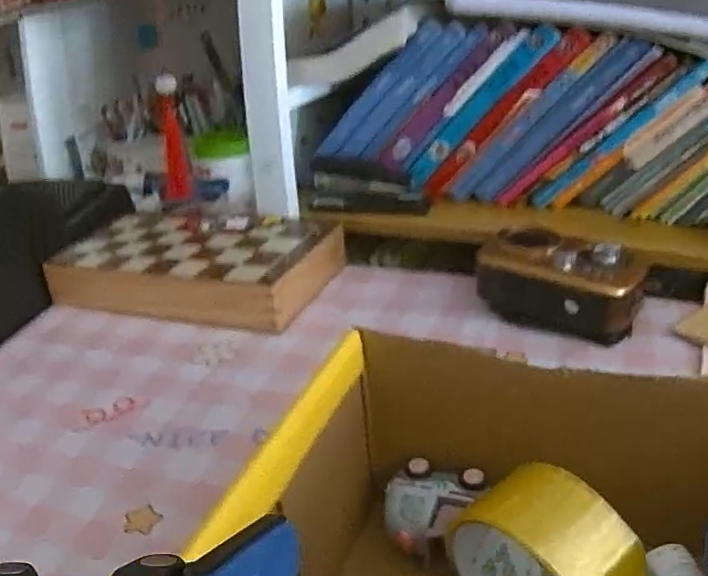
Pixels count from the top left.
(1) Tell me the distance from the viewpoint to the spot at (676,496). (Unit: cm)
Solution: 30.3cm
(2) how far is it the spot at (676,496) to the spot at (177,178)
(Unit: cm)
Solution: 62.9cm
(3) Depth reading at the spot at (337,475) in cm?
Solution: 32.9cm
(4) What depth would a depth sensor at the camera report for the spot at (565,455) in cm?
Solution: 31.9cm
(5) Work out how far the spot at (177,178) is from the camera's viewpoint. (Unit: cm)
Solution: 76.1cm
